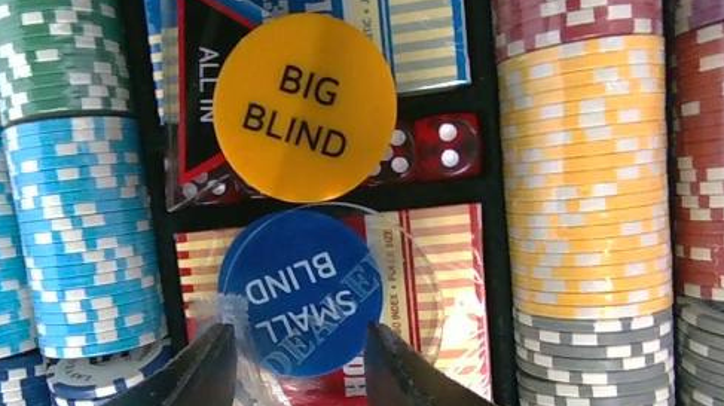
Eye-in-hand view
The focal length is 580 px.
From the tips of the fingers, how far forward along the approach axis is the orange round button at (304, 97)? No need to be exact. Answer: About 5 centimetres.
